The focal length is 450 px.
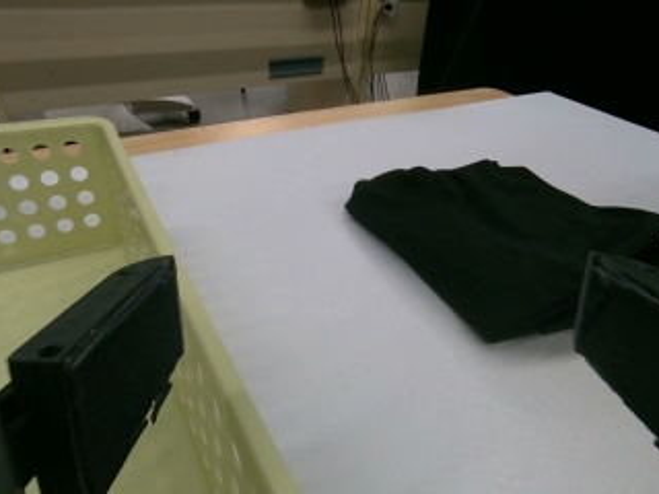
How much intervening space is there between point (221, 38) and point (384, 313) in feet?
4.393

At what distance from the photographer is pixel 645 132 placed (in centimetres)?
53.5

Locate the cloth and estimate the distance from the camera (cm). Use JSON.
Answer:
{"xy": [499, 241], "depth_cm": 29.8}

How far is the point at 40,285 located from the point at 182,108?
191.5cm

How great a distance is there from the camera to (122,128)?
5.512 ft

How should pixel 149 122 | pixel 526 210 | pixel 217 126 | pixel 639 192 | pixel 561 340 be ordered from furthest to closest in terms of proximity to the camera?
pixel 149 122 > pixel 217 126 > pixel 639 192 > pixel 526 210 > pixel 561 340

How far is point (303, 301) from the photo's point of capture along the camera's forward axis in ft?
0.861

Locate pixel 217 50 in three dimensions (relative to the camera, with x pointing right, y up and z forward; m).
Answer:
(-0.346, 0.606, 1.372)

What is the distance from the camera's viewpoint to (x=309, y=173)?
394 mm

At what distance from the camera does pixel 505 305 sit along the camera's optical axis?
0.252 meters

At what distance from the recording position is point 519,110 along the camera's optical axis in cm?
57.3

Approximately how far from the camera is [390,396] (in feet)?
0.698

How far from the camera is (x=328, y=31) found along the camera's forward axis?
1499 mm

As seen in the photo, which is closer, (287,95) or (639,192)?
(639,192)

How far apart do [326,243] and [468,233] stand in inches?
3.80

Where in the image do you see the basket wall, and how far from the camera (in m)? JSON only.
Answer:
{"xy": [48, 206], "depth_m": 0.258}

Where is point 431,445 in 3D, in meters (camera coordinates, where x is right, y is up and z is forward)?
(0.044, -0.086, 0.193)

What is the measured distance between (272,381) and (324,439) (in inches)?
1.51

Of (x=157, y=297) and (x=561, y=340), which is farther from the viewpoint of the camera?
(x=561, y=340)
